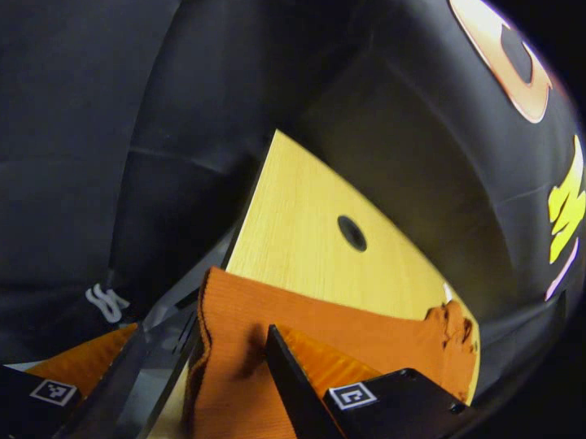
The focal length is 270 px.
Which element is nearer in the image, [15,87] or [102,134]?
[15,87]

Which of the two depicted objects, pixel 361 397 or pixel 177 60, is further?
pixel 177 60

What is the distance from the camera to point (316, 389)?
7.6 centimetres

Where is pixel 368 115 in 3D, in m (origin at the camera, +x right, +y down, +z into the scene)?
(0.110, -0.154, 0.317)

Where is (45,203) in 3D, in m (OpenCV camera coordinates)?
(-0.320, -0.027, 0.227)

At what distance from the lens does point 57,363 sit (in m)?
0.054

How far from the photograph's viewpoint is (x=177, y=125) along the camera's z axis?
31.4 centimetres

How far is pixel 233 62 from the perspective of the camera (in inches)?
10.64

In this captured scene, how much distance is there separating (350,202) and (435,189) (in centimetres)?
15.0

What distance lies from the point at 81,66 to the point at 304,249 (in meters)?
0.315

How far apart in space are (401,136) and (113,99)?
373 millimetres

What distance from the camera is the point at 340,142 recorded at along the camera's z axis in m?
0.364

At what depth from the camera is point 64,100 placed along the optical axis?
170 mm

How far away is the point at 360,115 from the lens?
321 millimetres

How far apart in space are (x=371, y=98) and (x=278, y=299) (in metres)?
0.296

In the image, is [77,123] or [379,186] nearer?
[77,123]

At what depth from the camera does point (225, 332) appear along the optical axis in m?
0.119

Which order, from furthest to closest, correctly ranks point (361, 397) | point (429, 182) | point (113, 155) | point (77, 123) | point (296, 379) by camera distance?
point (429, 182) > point (113, 155) > point (77, 123) > point (296, 379) > point (361, 397)

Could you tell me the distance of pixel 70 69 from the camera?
0.491 ft

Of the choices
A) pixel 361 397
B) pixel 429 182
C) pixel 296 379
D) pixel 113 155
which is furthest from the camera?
pixel 429 182

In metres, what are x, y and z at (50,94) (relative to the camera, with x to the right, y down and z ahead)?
(-0.233, -0.157, 0.150)

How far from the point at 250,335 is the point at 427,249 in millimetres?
454

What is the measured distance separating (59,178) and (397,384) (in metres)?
0.389
